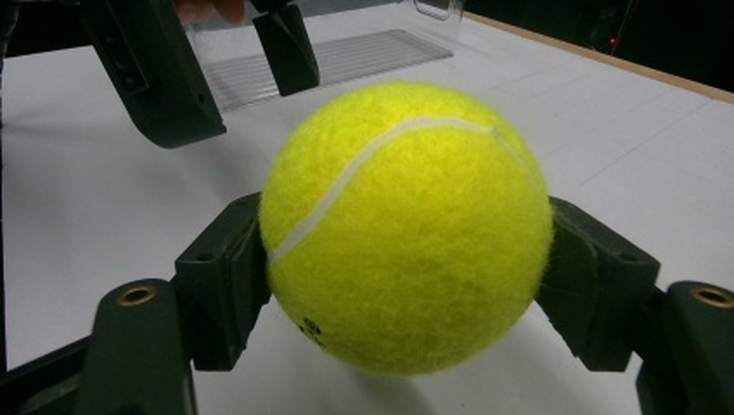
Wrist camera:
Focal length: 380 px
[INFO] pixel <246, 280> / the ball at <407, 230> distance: 4 cm
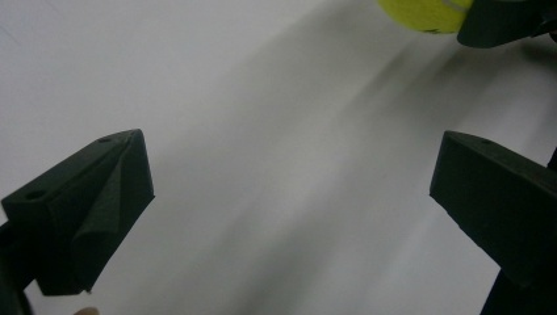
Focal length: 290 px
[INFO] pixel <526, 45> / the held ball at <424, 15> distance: 16 cm
